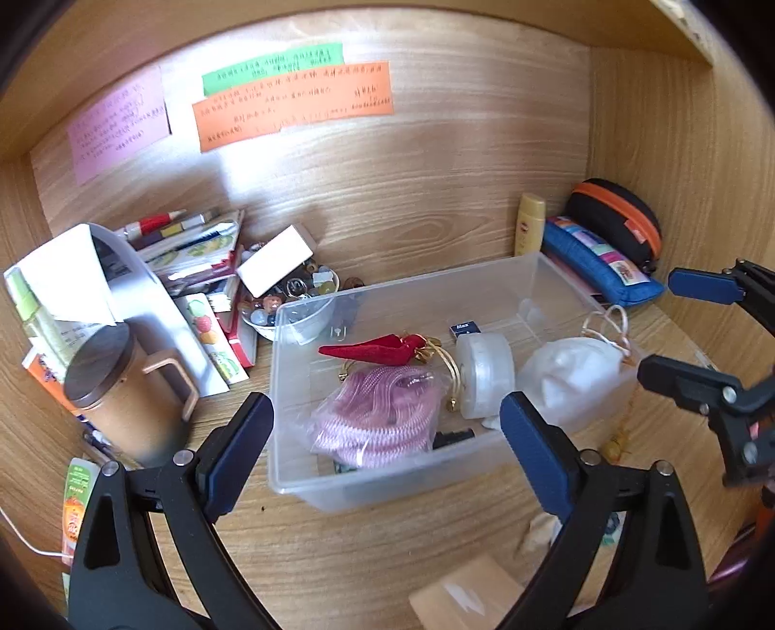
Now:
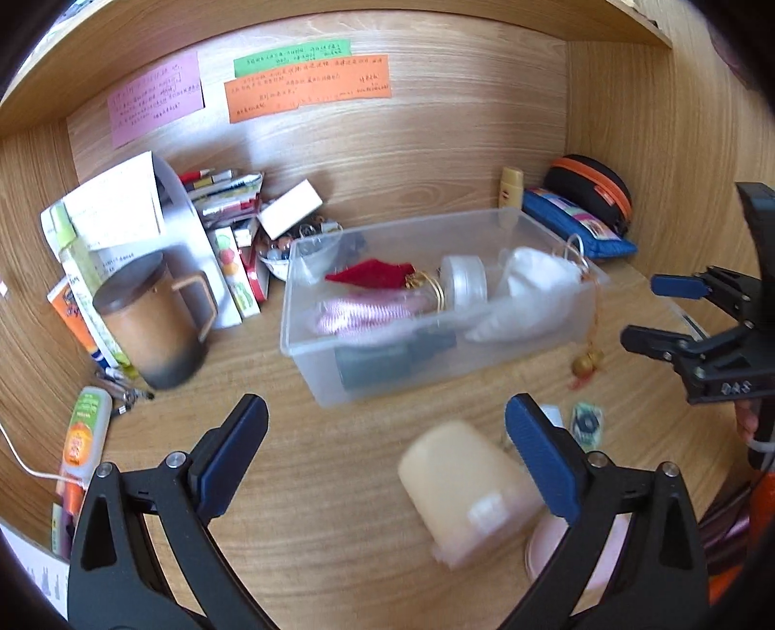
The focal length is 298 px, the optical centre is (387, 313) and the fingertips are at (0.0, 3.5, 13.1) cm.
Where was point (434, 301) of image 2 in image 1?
[449, 387]
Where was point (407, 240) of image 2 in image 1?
[414, 297]
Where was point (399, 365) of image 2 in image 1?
[408, 476]
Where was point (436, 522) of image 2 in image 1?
out of view
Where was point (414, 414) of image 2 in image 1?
[425, 521]
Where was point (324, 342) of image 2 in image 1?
[321, 481]
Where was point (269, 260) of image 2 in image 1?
[253, 324]
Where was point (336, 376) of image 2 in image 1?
[338, 495]
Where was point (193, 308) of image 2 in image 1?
[172, 383]
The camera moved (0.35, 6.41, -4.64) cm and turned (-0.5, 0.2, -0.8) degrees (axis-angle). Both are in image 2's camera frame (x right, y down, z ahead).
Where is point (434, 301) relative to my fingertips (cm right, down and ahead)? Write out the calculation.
Same point in image 1: (449, 387)
Lens distortion: small
Corrected for the turn = (449, 387) rotated by (0.5, -0.2, 0.8) degrees = (447, 385)
Shift in y = 385 − 301 = 84 px
Pixels from centre = 385 − 313 = 72 px
Depth = (focal length × move down − pixels from centre × move ahead) ÷ shift = (298 × 6.41 − 72 × (-4.64)) ÷ 84 = (1910.18 − (-334.08)) ÷ 84 = 2244.26 ÷ 84 = 26.7 cm
Right of the camera = (x − centre x) × depth ÷ focal length = (434 − 387) × 26.7 ÷ 298 = 4.2 cm
Down from the camera = (y − centre y) × depth ÷ focal length = (301 − 313) × 26.7 ÷ 298 = -1.1 cm
Offset = (right, down, depth) − fingertips = (4.2, -1.1, 26.7) − (0.0, 3.5, 13.1) = (4.2, -4.6, 13.6) cm
Between the fingers? no
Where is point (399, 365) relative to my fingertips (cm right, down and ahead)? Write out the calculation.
Same point in image 1: (408, 476)
Lens distortion: too large to triangulate
Estimated depth ≈ 20.7 cm
Right of the camera = (x − centre x) × depth ÷ focal length = (399 − 387) × 20.7 ÷ 298 = 0.8 cm
Down from the camera = (y − centre y) × depth ÷ focal length = (365 − 313) × 20.7 ÷ 298 = 3.6 cm
Offset = (right, down, depth) − fingertips = (0.8, 3.6, 20.7) − (0.0, 3.5, 13.1) = (0.8, 0.1, 7.6) cm
Between the fingers? no
